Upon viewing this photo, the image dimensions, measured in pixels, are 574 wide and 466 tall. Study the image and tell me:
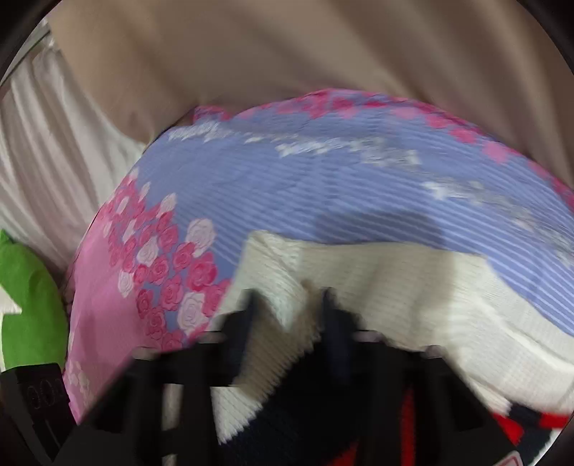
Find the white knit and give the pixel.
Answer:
[413, 286]

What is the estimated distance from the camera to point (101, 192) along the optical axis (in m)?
0.363

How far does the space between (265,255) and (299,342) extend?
0.059 metres

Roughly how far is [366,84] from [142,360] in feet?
1.056

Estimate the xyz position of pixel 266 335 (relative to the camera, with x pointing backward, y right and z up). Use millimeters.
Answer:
(-116, -12, -52)

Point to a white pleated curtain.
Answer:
(43, 162)

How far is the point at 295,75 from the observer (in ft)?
0.777

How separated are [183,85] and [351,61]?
11.55 inches

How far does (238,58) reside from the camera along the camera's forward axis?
238 millimetres

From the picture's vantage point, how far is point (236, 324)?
0.091 metres

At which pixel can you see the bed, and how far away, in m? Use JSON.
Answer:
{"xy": [250, 54], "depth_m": 0.227}

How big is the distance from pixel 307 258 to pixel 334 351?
0.065 metres

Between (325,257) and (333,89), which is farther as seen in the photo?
(333,89)

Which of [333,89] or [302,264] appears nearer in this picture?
[302,264]

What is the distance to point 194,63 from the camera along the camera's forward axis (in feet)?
0.830

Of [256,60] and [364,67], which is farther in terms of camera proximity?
[256,60]

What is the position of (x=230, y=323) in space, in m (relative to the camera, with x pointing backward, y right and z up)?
(-0.093, -0.026, -0.036)

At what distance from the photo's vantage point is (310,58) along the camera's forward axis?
0.685 feet

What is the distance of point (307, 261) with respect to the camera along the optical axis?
0.134 meters

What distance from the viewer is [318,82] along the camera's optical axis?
0.234m
